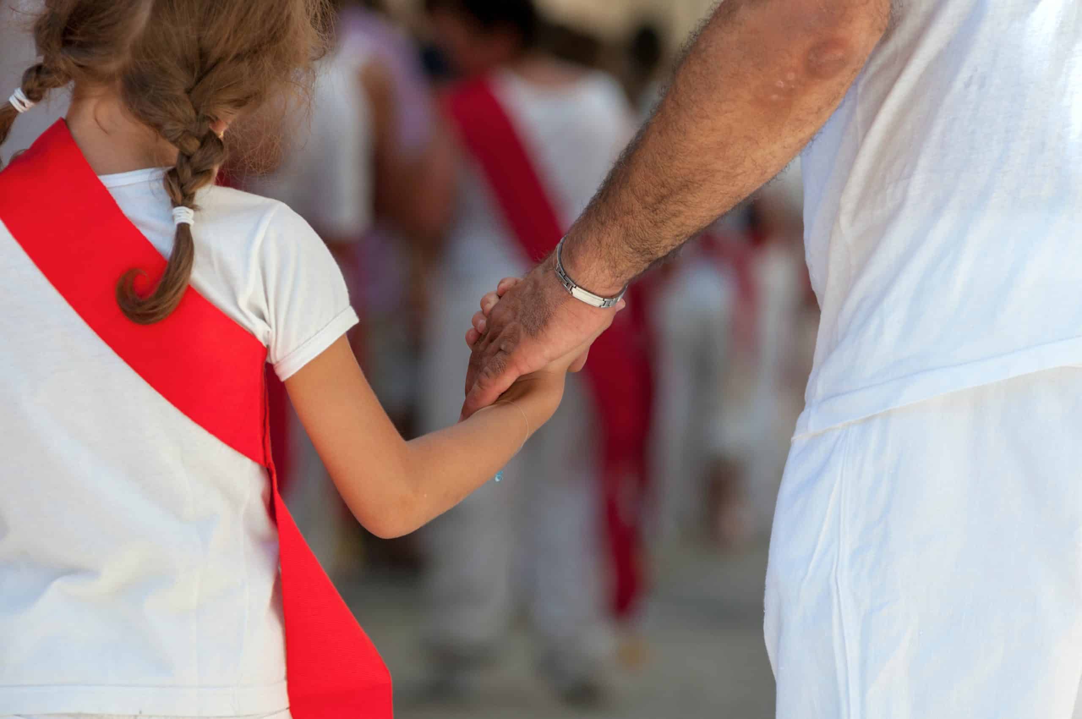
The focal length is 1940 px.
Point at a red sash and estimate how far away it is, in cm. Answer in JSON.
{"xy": [606, 355], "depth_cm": 392.2}
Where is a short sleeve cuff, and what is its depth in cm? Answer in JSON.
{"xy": [316, 344], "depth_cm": 206.2}
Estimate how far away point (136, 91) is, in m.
2.037
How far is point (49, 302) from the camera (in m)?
2.004
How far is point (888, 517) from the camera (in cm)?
207.3
